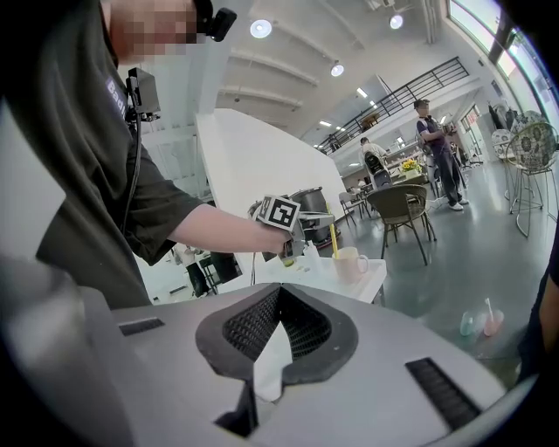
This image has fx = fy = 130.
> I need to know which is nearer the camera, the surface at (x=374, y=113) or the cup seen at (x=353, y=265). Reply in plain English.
The cup seen at (x=353, y=265) is the nearer one.
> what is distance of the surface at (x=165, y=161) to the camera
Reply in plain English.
Looks like 1.97 m.
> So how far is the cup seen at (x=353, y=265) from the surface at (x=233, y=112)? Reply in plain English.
Straight line: 3.67 m.
